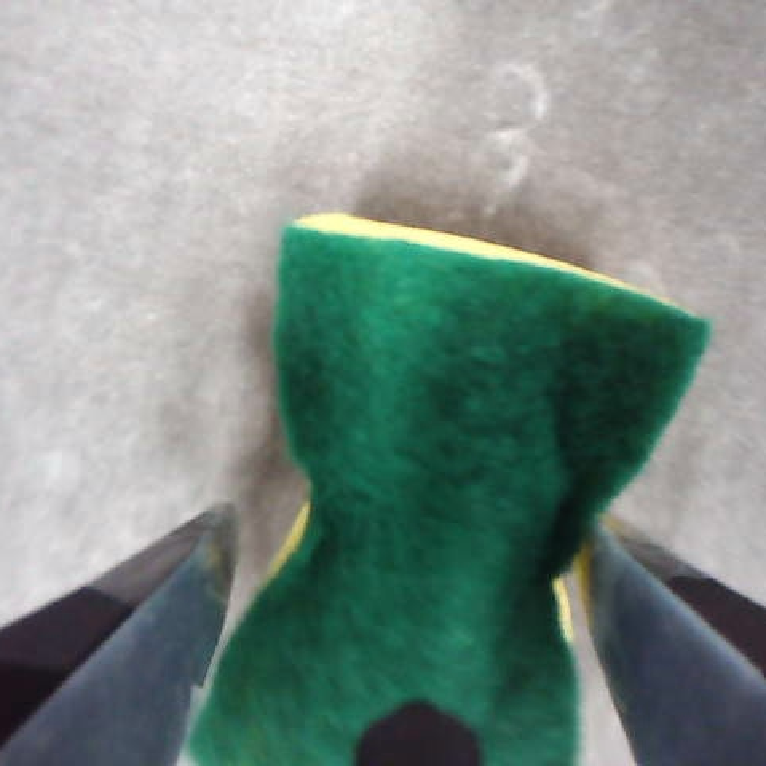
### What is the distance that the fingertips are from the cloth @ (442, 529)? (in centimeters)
2.1 centimeters away.

